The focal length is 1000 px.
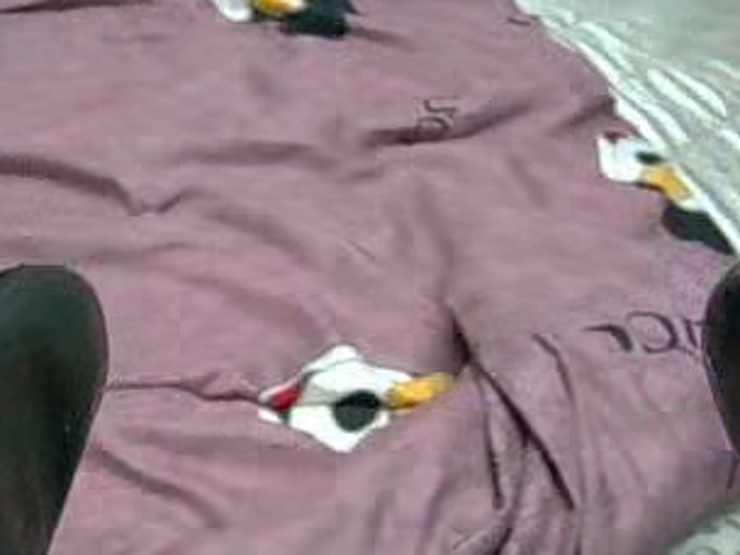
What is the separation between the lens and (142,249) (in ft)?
1.56

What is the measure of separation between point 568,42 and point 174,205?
1.681 feet

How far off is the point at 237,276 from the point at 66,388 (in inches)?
14.84

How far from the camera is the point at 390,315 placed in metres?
0.46

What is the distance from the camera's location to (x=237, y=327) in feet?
1.45

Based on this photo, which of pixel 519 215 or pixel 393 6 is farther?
pixel 393 6

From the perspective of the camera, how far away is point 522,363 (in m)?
0.37

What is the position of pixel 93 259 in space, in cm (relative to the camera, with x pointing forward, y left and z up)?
(46.9, 13.2, 0.9)

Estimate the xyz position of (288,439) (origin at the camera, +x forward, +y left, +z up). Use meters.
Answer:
(0.378, 0.031, -0.061)

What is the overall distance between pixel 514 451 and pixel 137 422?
0.14 meters

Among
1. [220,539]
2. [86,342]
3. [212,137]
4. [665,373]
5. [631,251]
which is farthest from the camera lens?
[212,137]

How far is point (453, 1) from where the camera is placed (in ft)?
2.85

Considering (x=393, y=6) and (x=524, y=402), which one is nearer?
(x=524, y=402)

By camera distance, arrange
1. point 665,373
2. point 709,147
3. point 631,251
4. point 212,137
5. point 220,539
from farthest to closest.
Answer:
1. point 709,147
2. point 212,137
3. point 631,251
4. point 665,373
5. point 220,539

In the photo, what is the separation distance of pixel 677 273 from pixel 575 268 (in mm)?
46

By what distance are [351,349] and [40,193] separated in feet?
0.65

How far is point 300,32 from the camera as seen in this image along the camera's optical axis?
751mm

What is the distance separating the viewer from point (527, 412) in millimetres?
349

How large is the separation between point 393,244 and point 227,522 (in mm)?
218

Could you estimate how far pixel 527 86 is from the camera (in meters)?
0.72

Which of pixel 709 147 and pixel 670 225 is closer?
pixel 670 225

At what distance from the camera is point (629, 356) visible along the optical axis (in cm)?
40.4

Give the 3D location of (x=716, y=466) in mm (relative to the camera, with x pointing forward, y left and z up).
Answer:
(398, -137, -75)
